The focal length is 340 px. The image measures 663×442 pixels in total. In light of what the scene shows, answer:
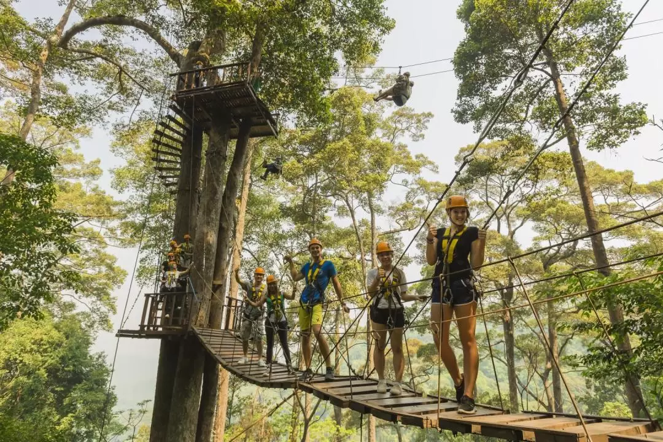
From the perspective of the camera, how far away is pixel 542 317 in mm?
16688

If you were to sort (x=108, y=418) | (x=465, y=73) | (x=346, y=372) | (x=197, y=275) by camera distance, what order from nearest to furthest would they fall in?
(x=197, y=275), (x=465, y=73), (x=108, y=418), (x=346, y=372)

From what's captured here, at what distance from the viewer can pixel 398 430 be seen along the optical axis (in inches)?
736

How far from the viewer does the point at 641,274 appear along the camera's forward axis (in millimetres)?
5605

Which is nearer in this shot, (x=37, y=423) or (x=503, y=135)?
(x=503, y=135)

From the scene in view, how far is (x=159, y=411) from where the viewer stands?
231 inches

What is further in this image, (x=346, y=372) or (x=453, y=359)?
(x=346, y=372)

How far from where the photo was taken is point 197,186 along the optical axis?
7852mm

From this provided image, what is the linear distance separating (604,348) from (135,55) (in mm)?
15062

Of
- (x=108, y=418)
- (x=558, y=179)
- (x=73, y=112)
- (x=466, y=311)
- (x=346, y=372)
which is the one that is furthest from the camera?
(x=346, y=372)

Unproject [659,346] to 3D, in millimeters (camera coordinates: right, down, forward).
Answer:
(3974, 1520, 4074)

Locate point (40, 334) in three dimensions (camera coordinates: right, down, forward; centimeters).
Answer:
(-1306, 509, 1512)

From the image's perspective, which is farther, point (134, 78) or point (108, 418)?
point (108, 418)

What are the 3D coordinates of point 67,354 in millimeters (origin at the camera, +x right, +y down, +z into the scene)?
(-12803, 6468, 16297)

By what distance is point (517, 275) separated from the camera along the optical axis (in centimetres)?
194

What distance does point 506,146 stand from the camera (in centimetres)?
1085

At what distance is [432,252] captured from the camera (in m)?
2.79

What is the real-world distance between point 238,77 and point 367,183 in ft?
22.5

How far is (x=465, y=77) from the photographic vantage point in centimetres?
1181

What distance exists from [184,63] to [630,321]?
9554mm

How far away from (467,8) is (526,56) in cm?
364

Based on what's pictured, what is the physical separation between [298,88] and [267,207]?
347 inches

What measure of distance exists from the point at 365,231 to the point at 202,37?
10.2 meters
